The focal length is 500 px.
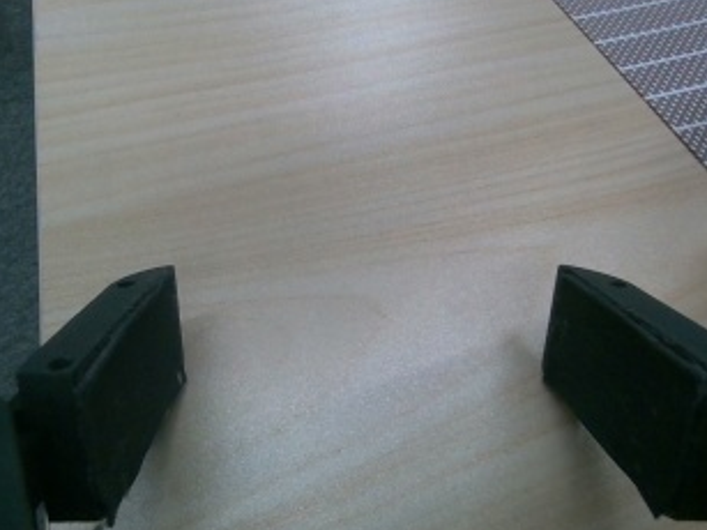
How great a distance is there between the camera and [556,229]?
0.12 metres

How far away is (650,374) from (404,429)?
46 millimetres

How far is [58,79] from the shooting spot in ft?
0.46

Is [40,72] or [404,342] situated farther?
[40,72]

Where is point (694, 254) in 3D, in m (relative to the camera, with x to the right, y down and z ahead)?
(0.080, -0.002, 0.124)

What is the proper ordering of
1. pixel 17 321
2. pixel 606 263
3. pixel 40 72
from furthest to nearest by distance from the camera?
pixel 17 321
pixel 40 72
pixel 606 263

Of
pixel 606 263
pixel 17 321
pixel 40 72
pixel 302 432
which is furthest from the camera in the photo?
pixel 17 321

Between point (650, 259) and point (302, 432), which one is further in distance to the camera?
point (650, 259)

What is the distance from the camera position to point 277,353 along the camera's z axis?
0.342ft

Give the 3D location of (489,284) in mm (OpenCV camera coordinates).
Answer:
(31, 4, 116)

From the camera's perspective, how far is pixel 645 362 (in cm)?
6.7

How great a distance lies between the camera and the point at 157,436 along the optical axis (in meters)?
0.09

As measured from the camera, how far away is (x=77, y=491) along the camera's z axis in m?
0.06

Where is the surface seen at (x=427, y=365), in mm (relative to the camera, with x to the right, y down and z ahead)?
(15, 21, 106)

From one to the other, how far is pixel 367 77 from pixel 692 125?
0.300 ft

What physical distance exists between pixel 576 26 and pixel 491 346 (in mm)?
118

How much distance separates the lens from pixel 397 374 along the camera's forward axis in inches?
4.10

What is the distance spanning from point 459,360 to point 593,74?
103mm

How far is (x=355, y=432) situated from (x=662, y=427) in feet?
0.17

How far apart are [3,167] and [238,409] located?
1.11m

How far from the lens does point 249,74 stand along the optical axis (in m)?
0.14

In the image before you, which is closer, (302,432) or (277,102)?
(302,432)

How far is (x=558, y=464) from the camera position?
0.321ft
